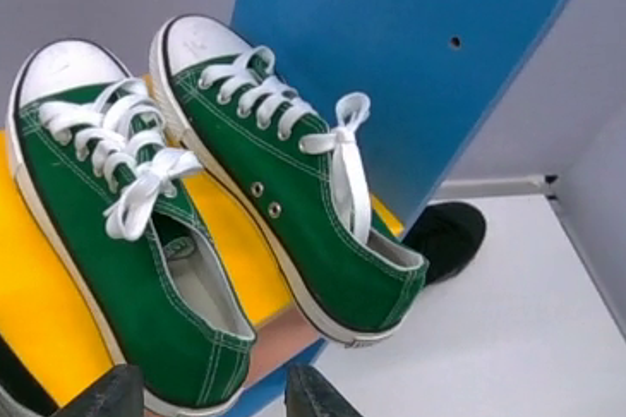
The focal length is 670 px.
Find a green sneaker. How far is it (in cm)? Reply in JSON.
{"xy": [294, 170], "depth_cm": 38.2}
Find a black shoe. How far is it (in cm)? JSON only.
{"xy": [446, 232], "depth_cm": 75.9}
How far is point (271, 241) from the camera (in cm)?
40.4
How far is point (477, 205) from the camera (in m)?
0.87
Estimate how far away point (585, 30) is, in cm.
68.4
